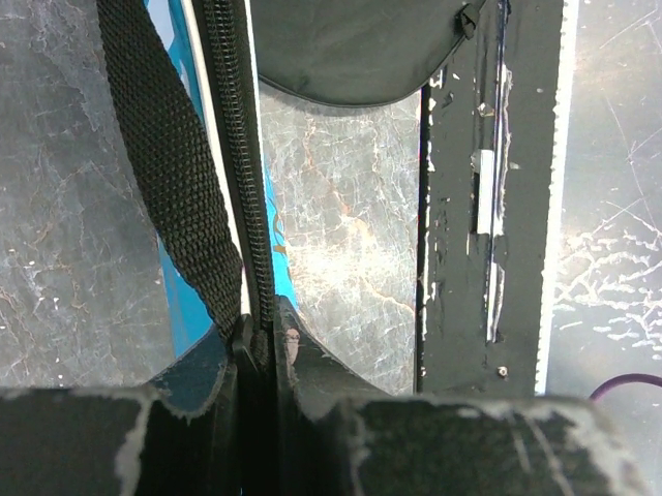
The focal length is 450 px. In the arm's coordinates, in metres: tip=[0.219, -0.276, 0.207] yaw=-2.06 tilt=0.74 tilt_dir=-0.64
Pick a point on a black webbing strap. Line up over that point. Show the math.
Black webbing strap: at (159, 123)
Where the gripper would land: (227, 235)
Offset right in the image ≈ -0.030 m
Offset up in the image ≈ 0.059 m
Image right, in the arm's axes = (cos(yaw), sin(yaw)) = (cos(-2.06), sin(-2.06)) = (-0.470, -0.883)
Image up, in the arm's axes = (-sin(yaw), cos(yaw)) = (0.883, -0.470)
Move = offset right × image right + offset up × image up = -0.030 × (-0.470, -0.883) + 0.059 × (0.883, -0.470) = (0.066, -0.001) m
New position = tip + move = (0.219, -0.276) + (0.066, -0.001) = (0.285, -0.277) m
Distance to move = √(0.066² + (-0.001)²) = 0.066 m
Lined up already (within 0.02 m)? 0.066 ≥ 0.02, so no
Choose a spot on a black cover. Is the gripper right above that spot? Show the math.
Black cover: at (348, 52)
Where the gripper would land: (227, 235)
Offset right in the image ≈ 0.085 m
Offset up in the image ≈ 0.128 m
Image right, in the arm's axes = (cos(yaw), sin(yaw)) = (cos(-2.06), sin(-2.06)) = (-0.470, -0.883)
Image up, in the arm's axes = (-sin(yaw), cos(yaw)) = (0.883, -0.470)
Move = offset right × image right + offset up × image up = 0.085 × (-0.470, -0.883) + 0.128 × (0.883, -0.470) = (0.073, -0.135) m
New position = tip + move = (0.219, -0.276) + (0.073, -0.135) = (0.292, -0.411) m
Distance to move = √(0.073² + (-0.135)²) = 0.153 m
Lined up (within 0.02 m)? 0.153 ≥ 0.02, so no
